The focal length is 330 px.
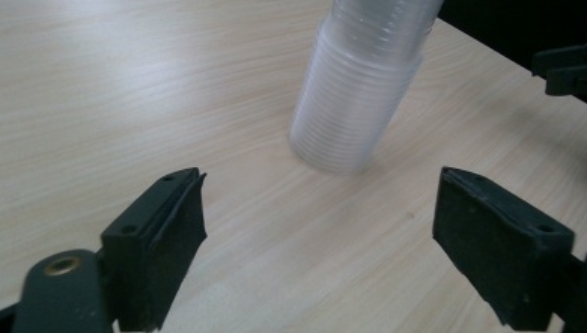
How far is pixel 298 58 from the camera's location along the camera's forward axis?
366 mm

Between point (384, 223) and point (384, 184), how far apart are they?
3.8cm

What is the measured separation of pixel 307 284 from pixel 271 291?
0.074 feet

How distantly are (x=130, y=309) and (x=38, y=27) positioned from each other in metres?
0.345

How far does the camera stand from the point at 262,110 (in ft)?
0.957

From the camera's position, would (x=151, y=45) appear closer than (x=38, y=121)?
No

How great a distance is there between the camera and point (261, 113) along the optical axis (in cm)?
28.8

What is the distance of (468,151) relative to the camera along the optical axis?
1.054 feet

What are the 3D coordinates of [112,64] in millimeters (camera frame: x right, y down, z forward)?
(-162, -91, 287)

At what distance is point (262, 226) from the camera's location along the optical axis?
215 millimetres

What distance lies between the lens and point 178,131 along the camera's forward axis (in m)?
0.252

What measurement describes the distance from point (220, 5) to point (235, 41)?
3.39 inches

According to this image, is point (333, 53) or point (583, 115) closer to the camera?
point (333, 53)

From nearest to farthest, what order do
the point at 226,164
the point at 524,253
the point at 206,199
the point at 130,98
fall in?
1. the point at 524,253
2. the point at 206,199
3. the point at 226,164
4. the point at 130,98

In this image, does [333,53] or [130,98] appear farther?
[130,98]

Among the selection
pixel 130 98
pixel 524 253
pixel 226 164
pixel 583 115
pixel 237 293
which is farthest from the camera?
pixel 583 115

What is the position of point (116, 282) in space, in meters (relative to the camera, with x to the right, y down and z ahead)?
(-0.036, 0.024, 0.066)

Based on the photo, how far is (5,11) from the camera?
0.988 feet

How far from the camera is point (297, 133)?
0.255 metres

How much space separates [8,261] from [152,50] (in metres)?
0.220

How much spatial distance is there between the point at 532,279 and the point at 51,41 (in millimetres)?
372

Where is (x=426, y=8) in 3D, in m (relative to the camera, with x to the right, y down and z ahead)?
(0.071, -0.085, 0.175)

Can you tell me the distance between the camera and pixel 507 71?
47.4cm
